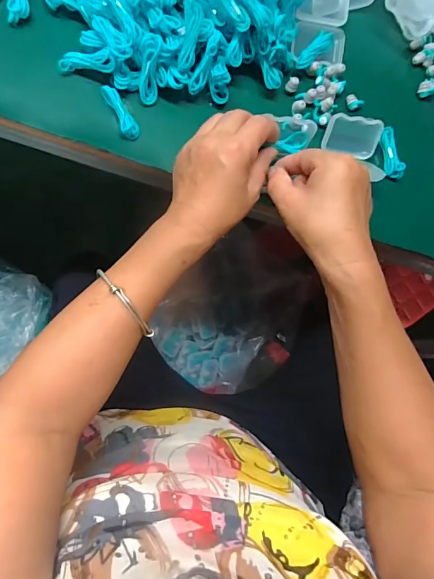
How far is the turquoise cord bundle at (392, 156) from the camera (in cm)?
38.1
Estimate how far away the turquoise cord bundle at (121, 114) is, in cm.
33.6
